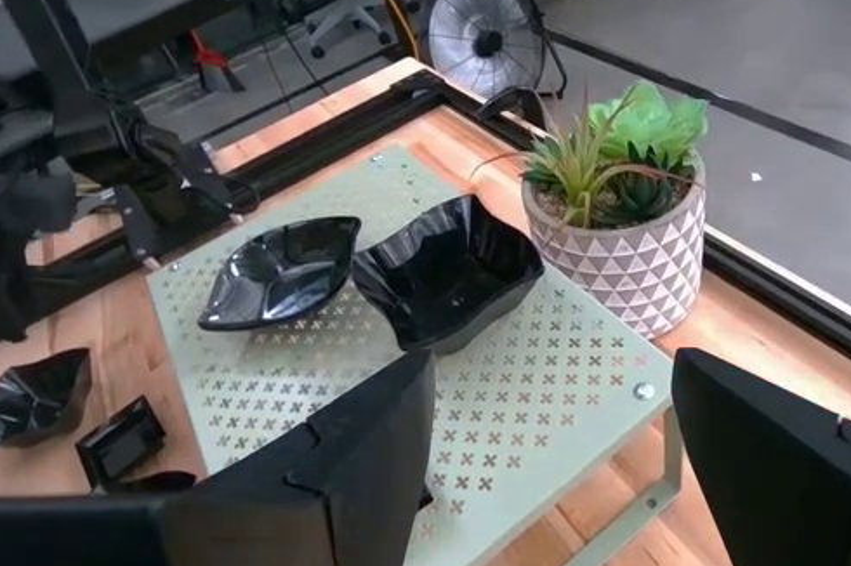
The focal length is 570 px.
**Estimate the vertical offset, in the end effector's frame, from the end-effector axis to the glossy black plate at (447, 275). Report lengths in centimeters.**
It's 6.3 cm down.

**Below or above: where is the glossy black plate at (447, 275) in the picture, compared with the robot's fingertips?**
In the picture, the glossy black plate at (447, 275) is above the robot's fingertips.

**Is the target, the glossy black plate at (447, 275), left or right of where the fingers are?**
For the glossy black plate at (447, 275), it's left.

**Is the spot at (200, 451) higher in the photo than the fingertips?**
No.

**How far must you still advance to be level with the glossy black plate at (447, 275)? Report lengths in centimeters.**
It's 21.8 cm.

